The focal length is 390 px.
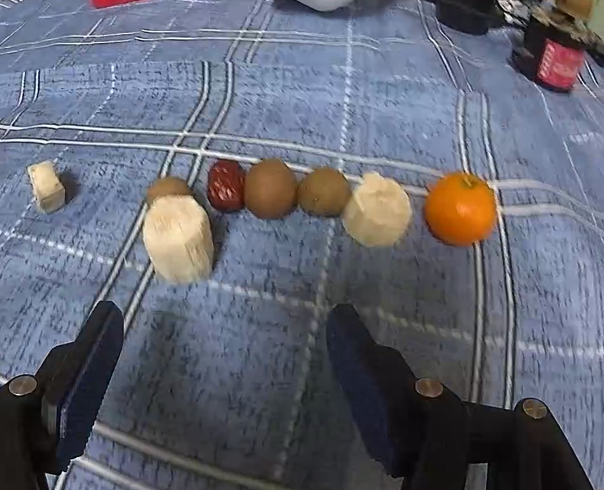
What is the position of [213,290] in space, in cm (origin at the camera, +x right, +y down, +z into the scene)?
(-3.5, 1.8, 15.2)

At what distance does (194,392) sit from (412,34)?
0.30m

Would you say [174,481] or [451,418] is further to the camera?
[174,481]

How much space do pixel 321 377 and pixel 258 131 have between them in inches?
5.32

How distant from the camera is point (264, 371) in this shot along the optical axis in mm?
135

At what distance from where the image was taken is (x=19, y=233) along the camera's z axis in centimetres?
16.1

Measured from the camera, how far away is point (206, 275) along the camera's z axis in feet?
0.50

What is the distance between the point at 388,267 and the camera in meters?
0.16

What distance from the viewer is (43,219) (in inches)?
6.56

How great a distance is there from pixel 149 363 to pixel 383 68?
0.755ft

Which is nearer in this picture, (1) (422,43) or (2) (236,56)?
(2) (236,56)

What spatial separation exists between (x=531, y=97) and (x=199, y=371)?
0.921 ft

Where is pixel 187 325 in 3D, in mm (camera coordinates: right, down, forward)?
(-43, 31, 143)

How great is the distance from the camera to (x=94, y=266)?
0.15 meters

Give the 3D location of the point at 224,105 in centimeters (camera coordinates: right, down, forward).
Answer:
(-4.5, -8.4, 22.0)

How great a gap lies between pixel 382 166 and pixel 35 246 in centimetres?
17.9

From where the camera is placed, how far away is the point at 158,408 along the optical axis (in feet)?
0.41

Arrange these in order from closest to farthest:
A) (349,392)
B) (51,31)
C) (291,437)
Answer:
(349,392) < (291,437) < (51,31)

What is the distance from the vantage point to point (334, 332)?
0.11 meters

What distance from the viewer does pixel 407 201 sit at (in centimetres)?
16.4

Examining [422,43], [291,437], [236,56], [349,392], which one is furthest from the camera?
[422,43]

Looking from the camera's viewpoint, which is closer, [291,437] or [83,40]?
[291,437]

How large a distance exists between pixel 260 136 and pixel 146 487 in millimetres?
175
